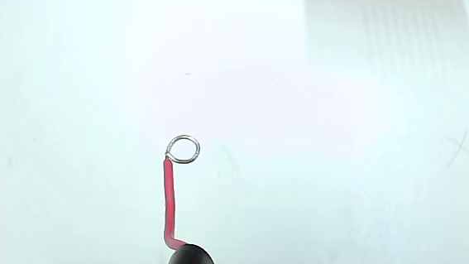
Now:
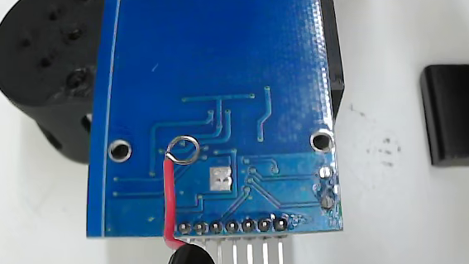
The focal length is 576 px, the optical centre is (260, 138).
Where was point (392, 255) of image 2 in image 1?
out of view
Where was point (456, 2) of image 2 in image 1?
out of view
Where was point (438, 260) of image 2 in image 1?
out of view
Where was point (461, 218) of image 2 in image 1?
out of view
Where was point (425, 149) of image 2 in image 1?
out of view
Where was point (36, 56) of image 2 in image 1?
out of view
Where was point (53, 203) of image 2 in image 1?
out of view
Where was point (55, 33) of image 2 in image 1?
out of view
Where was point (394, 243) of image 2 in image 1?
out of view
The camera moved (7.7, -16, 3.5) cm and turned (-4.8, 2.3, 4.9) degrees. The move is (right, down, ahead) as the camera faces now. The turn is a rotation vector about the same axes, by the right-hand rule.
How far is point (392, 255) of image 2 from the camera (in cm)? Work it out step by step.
In image 1: out of view, so can't triangulate
Depth ≈ 25.2 cm
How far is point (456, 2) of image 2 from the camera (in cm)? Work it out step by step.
In image 1: out of view, so can't triangulate
Depth ≈ 30.2 cm
